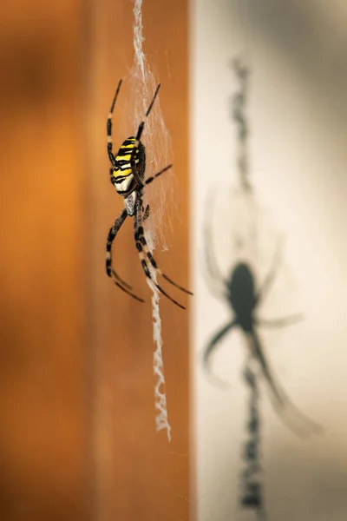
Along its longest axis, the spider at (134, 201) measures four centimetres.
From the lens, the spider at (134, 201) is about sixteen centimetres away.
